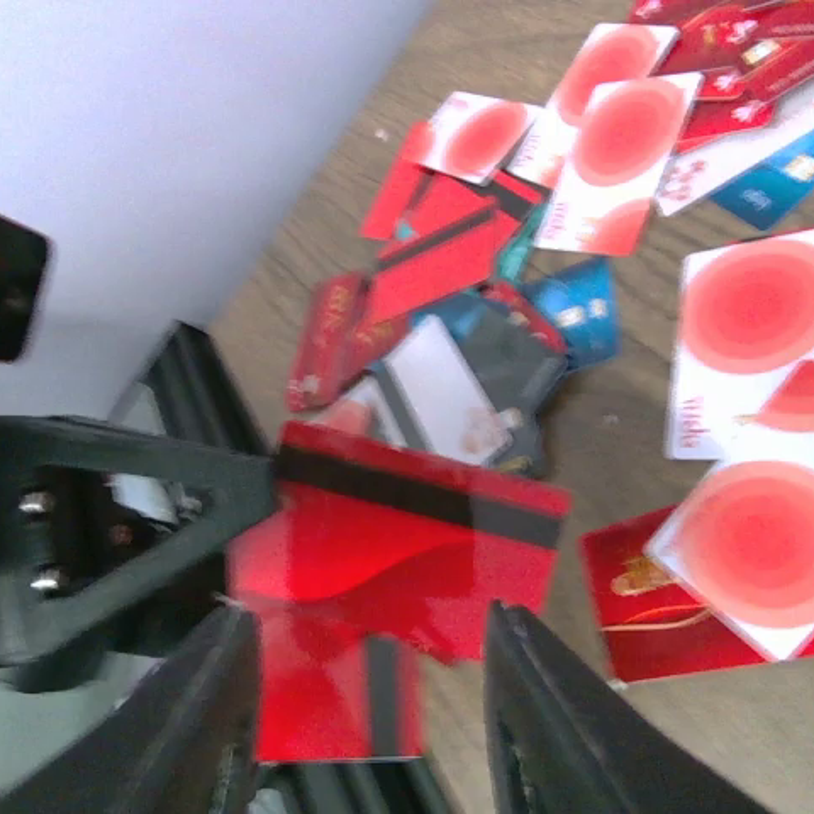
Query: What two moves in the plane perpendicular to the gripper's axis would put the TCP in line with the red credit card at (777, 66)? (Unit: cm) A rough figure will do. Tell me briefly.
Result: It's 16 centimeters right and 8 centimeters up.
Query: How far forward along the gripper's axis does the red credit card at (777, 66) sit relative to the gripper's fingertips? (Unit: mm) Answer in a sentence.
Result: Only counting the approach direction, the red credit card at (777, 66) is forward of the fingertip plane by 225 millimeters.
